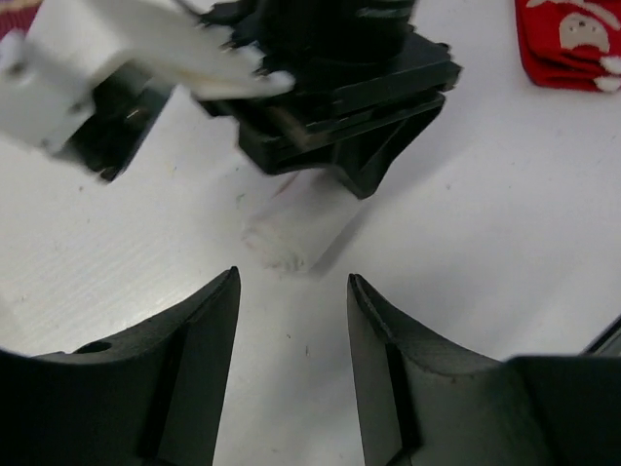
i need the depth for the spot at pixel column 429, row 281
I need it in inches. Reply in plain English.
=> Measured from the camera, the spot at pixel column 429, row 281 is 9.8 inches away.
i need the depth for the spot at pixel column 523, row 81
I need it in inches. Reply in plain English.
=> Measured from the camera, the spot at pixel column 523, row 81 is 11.4 inches away.
i need the depth for the spot at pixel column 489, row 39
I need it in inches. Reply in plain English.
=> Measured from the camera, the spot at pixel column 489, row 39 is 11.7 inches away.
i need the depth for the spot at pixel column 361, row 180
I need it in inches. Reply in plain English.
=> Measured from the camera, the spot at pixel column 361, row 180 is 8.3 inches away.
i need the depth for the spot at pixel column 470, row 102
I need it in inches. Reply in plain English.
=> Measured from the camera, the spot at pixel column 470, row 102 is 11.1 inches away.
i need the depth for the spot at pixel column 529, row 55
I need it in inches. Reply in plain English.
=> Measured from the camera, the spot at pixel column 529, row 55 is 11.4 inches away.
Please compute the straight-line distance between the spot at pixel column 523, row 81 and the spot at pixel column 252, row 336. I need it in inches. Reply in plain English.
=> Going straight from the spot at pixel column 523, row 81 to the spot at pixel column 252, row 336 covers 10.7 inches.
